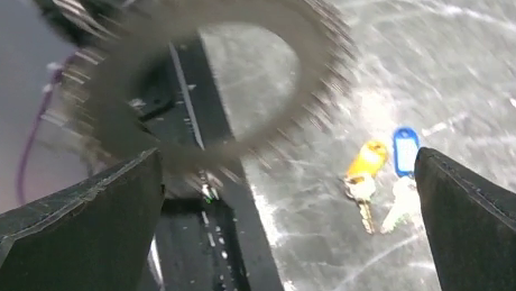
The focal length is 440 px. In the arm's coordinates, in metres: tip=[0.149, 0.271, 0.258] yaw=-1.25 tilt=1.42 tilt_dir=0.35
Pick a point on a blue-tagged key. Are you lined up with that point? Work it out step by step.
Blue-tagged key: at (405, 142)
Where the gripper would land if lowered straight down: (368, 280)
Error right in the image: about 0.043 m
Error up in the image: about 0.116 m
Image right, in the arm's axes = (cos(yaw), sin(yaw)) = (cos(-1.25), sin(-1.25)) = (0.315, -0.949)
Image up, in the arm's axes = (-sin(yaw), cos(yaw)) = (0.949, 0.315)
Move = error right * image right + error up * image up = 0.043 * (0.315, -0.949) + 0.116 * (0.949, 0.315) = (0.124, -0.004) m
Goal = tip + move = (0.149, 0.271) + (0.124, -0.004) = (0.273, 0.267) m
Length of the move = sqrt(0.124^2 + (-0.004)^2) = 0.124 m
Lined up (within 0.02 m)? 0.124 >= 0.02, so no
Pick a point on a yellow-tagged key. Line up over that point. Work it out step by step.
Yellow-tagged key: at (374, 155)
Where the gripper would land if lowered straight down: (368, 280)
Error right in the image: about 0.014 m
Error up in the image: about 0.105 m
Image right, in the arm's axes = (cos(yaw), sin(yaw)) = (cos(-1.25), sin(-1.25)) = (0.315, -0.949)
Image up, in the arm's axes = (-sin(yaw), cos(yaw)) = (0.949, 0.315)
Move = error right * image right + error up * image up = 0.014 * (0.315, -0.949) + 0.105 * (0.949, 0.315) = (0.104, 0.020) m
Goal = tip + move = (0.149, 0.271) + (0.104, 0.020) = (0.253, 0.291) m
Length of the move = sqrt(0.104^2 + 0.020^2) = 0.106 m
Lined up already (within 0.02 m)? 0.106 >= 0.02, so no
